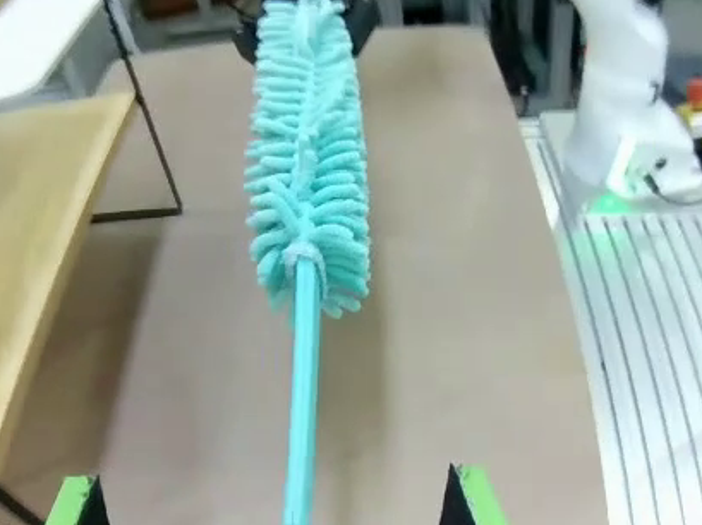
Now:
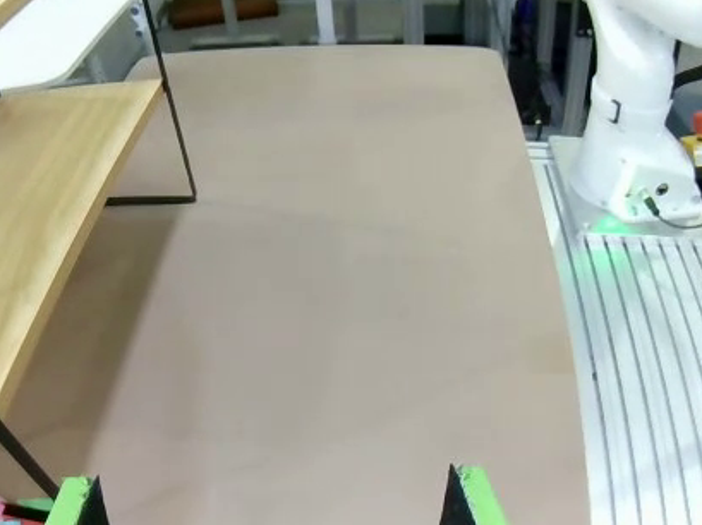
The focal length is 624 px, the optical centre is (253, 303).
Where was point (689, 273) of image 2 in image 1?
[692, 251]
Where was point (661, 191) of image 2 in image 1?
[659, 165]
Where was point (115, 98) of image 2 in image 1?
[88, 116]
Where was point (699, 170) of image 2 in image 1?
[697, 142]
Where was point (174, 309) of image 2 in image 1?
[167, 332]
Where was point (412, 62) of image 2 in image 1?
[395, 45]
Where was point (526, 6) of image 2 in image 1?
out of view
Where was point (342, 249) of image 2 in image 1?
hidden
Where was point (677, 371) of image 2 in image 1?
[686, 354]
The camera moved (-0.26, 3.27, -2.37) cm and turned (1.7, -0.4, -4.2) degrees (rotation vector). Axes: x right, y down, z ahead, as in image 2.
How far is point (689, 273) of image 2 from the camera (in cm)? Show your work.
In image 1: (692, 251)
Lens distortion: too large to triangulate
Estimated depth ≈ 71.3 cm
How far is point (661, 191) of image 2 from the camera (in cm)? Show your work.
In image 1: (659, 165)
Lens distortion: too large to triangulate
Estimated depth ≈ 75.6 cm
